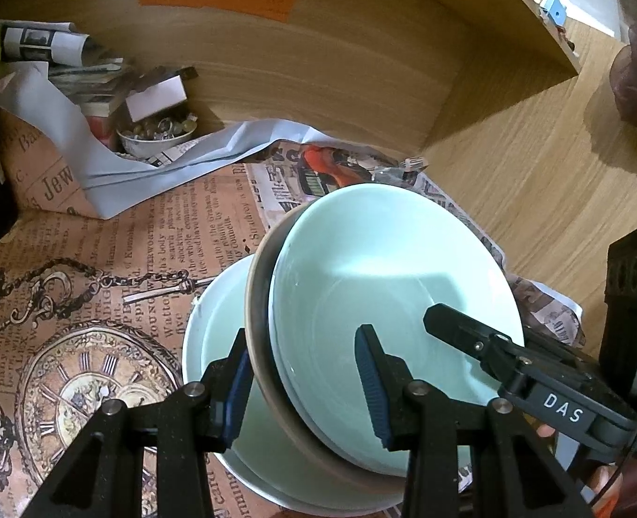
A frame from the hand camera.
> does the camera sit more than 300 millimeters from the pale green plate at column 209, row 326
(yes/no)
No
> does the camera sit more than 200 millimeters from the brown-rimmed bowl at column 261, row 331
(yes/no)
No
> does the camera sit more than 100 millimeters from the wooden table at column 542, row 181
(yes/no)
Yes
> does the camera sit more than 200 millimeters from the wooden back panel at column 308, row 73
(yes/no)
Yes
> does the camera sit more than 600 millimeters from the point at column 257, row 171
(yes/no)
No
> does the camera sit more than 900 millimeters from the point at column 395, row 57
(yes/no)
No
